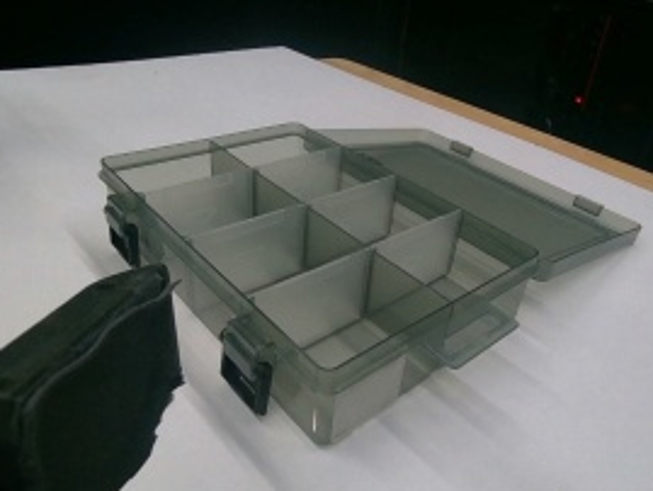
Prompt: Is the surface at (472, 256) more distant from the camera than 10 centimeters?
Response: yes

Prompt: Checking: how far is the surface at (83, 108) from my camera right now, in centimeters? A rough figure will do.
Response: 48 centimeters

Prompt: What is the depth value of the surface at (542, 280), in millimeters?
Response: 269 millimeters

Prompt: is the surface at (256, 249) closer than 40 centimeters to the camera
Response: yes

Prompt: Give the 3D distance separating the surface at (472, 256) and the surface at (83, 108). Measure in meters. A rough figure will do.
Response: 0.37 meters

